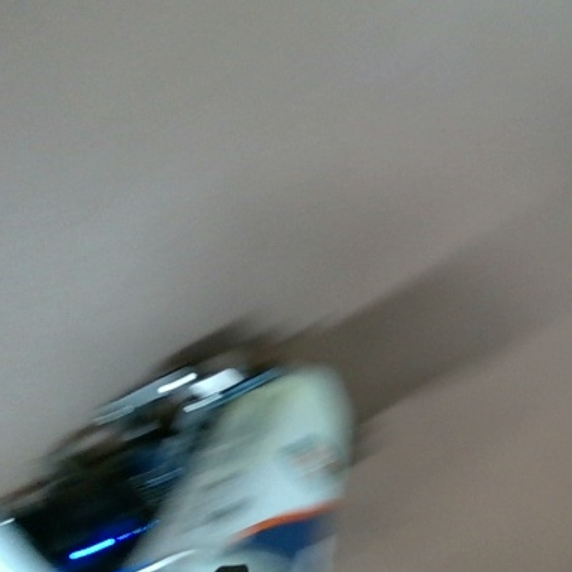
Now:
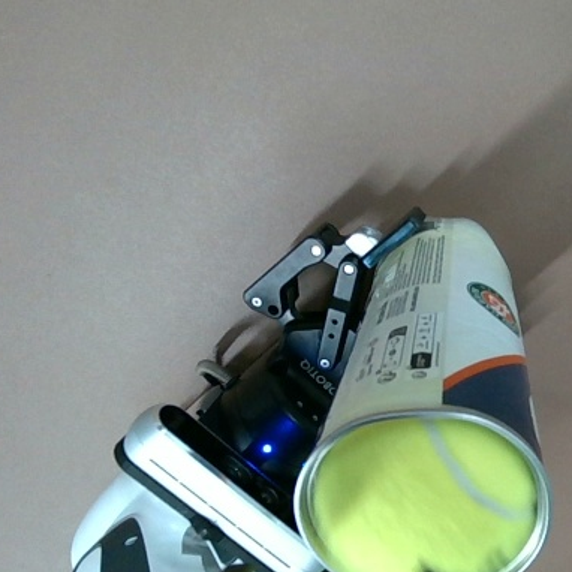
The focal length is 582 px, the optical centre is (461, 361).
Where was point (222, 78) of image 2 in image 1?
[121, 225]
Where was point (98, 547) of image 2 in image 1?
out of view
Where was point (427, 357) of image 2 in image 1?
[237, 508]
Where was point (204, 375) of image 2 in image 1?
[41, 468]
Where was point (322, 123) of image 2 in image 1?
[203, 275]
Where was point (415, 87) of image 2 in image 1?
[287, 264]
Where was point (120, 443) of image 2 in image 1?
out of view
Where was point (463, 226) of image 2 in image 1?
[306, 381]
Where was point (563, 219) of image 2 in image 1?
[395, 381]
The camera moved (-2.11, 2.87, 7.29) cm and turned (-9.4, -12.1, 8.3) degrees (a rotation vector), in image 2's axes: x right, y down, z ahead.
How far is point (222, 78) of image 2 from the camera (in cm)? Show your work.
Match in image 1: (121, 225)
Lens distortion: small
With the camera's turn undone = (121, 225) rotated by (9.4, 12.1, -8.3) degrees = (238, 179)
Shift in y = 179 − 78 = 101 px
Pixels from centre = 179 − 361 = -182 px
Depth = (focal length × move down − pixels from centre × move ahead) ÷ shift = (582 × 2.87 − (-182) × 7.29) ÷ 101 = (1670.34 − (-1326.78)) ÷ 101 = 2997.12 ÷ 101 = 29.7 cm
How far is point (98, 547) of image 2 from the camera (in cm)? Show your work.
Match in image 1: out of view, so can't triangulate
Estimated depth ≈ 34.9 cm
